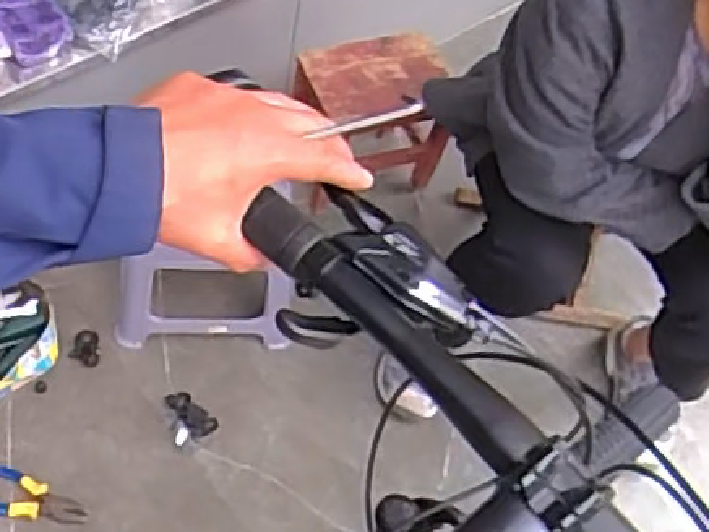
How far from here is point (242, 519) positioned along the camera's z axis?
139.2 cm

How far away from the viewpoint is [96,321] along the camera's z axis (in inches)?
59.82

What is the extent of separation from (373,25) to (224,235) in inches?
58.20

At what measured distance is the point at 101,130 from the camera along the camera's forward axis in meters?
0.48

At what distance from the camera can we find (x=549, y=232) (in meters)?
1.24

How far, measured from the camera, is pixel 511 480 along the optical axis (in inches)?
18.80

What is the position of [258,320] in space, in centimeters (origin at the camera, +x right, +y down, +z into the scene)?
(-15.9, 8.9, 152.9)

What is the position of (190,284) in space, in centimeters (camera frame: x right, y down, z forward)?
(-27.5, 3.1, 154.4)

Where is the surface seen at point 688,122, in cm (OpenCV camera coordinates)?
(37.8, -16.6, 112.7)

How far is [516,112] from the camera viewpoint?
113.2cm

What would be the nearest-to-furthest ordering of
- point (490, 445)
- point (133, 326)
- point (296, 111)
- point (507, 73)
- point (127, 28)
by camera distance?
point (490, 445) < point (296, 111) < point (507, 73) < point (127, 28) < point (133, 326)

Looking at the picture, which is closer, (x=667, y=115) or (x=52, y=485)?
(x=667, y=115)

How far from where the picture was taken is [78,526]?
52.78 inches

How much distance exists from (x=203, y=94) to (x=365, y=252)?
12.9cm

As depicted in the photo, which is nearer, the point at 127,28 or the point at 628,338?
the point at 127,28

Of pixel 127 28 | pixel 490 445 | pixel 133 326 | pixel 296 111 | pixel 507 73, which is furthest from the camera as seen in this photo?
pixel 133 326

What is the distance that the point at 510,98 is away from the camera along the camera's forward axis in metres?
1.13

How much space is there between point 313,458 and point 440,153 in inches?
23.61

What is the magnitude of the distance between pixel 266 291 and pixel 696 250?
64.0cm

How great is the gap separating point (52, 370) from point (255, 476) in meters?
0.37

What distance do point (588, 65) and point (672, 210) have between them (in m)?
0.25

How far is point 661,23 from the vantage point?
41.17 inches
